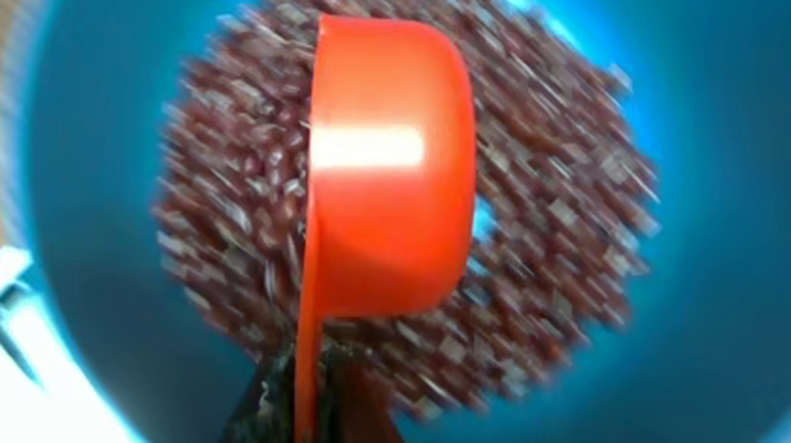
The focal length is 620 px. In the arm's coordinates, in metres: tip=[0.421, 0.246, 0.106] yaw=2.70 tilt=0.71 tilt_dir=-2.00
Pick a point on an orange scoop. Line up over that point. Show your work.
Orange scoop: pixel (391, 108)
Going straight down, the gripper lands at: (330, 357)
Offset right in the image: about 0.011 m
Offset up in the image: about 0.045 m
Image right, in the arm's axes = (cos(yaw), sin(yaw)) = (cos(2.70), sin(2.70)) = (-0.904, 0.427)
Image up, in the arm's axes = (-sin(yaw), cos(yaw)) = (-0.427, -0.904)
Move = offset right * image right + offset up * image up = 0.011 * (-0.904, 0.427) + 0.045 * (-0.427, -0.904) = (-0.029, -0.036) m
Goal = tip + move = (0.421, 0.246) + (-0.029, -0.036) = (0.392, 0.210) m
Length of the move = sqrt((-0.029)^2 + (-0.036)^2) = 0.046 m
Lined up to begin with (within 0.02 m)? 0.046 >= 0.02, so no
